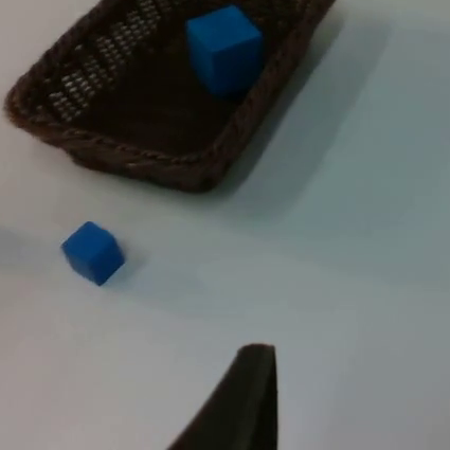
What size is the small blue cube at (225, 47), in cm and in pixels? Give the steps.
Physical size ≈ 7.1 cm
Endpoints: (214, 12), (240, 91)
Apparent size = √((240 − 214)² + (91 − 12)²) = 83 px
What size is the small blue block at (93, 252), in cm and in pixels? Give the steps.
Physical size ≈ 3.9 cm
Endpoints: (74, 233), (113, 272)
Apparent size = √((113 − 74)² + (272 − 233)²) = 55 px
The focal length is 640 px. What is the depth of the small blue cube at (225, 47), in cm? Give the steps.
Depth = focal length × physical size ÷ apparent size = 640 × 7.1 ÷ 83 = 54.7 cm
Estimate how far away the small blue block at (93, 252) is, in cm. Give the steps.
Depth = focal length × physical size ÷ apparent size = 640 × 3.9 ÷ 55 = 45.4 cm
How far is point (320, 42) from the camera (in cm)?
65.4
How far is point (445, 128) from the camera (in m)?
0.567
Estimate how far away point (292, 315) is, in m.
0.449
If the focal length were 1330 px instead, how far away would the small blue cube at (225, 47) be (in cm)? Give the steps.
Depth = focal length × physical size ÷ apparent size = 1330 × 7.1 ÷ 83 = 113.8 cm
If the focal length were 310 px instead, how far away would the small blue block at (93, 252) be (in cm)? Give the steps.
Depth = focal length × physical size ÷ apparent size = 310 × 3.9 ÷ 55 = 22.0 cm
